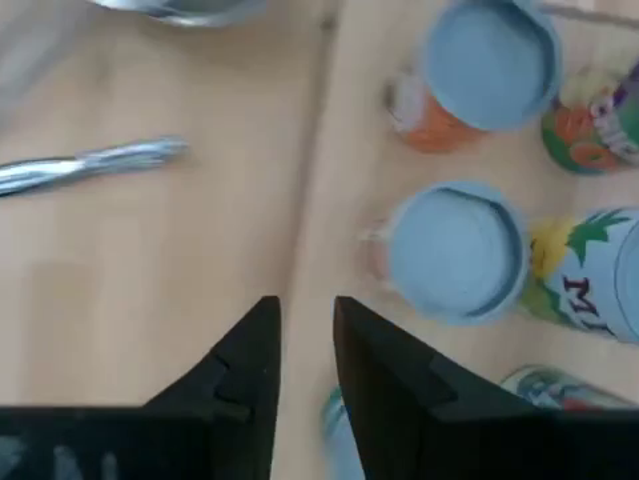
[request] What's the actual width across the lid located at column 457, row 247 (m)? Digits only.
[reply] 0.060
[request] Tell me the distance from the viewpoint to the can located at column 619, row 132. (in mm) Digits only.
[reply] 199
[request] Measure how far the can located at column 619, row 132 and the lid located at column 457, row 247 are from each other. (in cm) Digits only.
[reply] 9.5
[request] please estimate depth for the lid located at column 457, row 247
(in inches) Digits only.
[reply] 7.6
